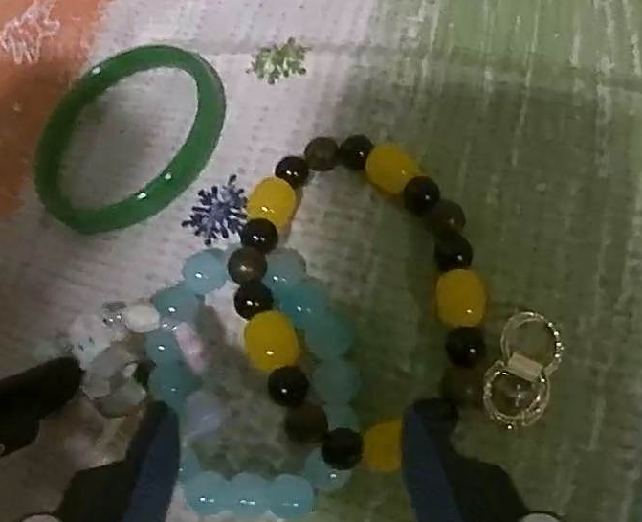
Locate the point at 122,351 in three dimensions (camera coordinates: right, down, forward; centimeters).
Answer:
(-5.5, 2.5, 15.6)

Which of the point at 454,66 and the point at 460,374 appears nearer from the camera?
the point at 460,374

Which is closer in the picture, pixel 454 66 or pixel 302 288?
pixel 302 288

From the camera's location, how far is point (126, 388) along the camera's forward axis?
153 mm

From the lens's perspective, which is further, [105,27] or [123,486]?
[105,27]

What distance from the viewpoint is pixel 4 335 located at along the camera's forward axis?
0.17m

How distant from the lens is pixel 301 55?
18.8 centimetres

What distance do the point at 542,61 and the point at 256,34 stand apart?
0.324 feet

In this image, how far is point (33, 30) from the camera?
23.3 centimetres

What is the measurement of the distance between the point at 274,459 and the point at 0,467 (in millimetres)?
89

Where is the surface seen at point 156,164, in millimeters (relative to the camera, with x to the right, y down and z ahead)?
(-53, -32, 184)

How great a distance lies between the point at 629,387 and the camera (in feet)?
0.41

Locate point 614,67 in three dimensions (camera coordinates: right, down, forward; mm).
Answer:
(92, -60, 160)

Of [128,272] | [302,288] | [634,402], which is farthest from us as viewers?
[128,272]

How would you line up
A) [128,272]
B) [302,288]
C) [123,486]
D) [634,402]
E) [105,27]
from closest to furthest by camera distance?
[123,486]
[634,402]
[302,288]
[128,272]
[105,27]

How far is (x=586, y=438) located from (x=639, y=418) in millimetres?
15

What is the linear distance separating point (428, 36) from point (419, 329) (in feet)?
0.32

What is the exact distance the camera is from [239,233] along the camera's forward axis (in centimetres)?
15.3

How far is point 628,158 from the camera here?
0.485 feet

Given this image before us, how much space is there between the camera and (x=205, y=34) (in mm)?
204

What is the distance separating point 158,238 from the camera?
0.17 m

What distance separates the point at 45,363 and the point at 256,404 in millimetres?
63

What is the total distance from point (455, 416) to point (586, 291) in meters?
0.05
